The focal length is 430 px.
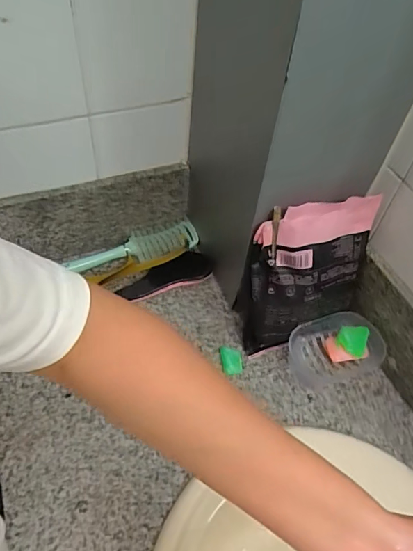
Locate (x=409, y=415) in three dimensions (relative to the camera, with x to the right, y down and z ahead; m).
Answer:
(0.315, 0.218, 0.668)

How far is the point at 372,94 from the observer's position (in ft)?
1.75

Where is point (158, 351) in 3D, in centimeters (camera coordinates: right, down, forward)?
(-3.2, 5.0, 28.2)

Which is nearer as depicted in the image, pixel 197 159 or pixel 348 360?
pixel 348 360

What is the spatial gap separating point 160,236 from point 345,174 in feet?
1.29

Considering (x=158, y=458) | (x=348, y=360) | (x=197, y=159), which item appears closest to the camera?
(x=158, y=458)

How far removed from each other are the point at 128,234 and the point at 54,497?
1.524 feet

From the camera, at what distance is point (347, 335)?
68.8cm

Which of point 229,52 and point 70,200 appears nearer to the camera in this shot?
point 229,52

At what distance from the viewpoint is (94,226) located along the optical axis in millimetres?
772

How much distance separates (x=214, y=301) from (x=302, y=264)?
0.679 ft

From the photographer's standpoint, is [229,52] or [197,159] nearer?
[229,52]

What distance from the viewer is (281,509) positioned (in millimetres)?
266

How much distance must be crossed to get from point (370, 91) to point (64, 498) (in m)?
0.64

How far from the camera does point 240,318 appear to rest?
76.9cm

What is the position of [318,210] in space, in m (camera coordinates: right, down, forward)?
(0.154, -0.089, 0.589)

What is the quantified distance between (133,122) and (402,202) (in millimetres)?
424

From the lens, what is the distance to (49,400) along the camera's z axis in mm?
630

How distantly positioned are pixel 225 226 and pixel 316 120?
0.41 m

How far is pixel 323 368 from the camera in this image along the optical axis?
0.71 metres

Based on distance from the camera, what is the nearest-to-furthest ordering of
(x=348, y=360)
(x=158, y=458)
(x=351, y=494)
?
(x=351, y=494) → (x=158, y=458) → (x=348, y=360)

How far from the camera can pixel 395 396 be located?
68.7 centimetres

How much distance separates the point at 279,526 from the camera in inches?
10.51
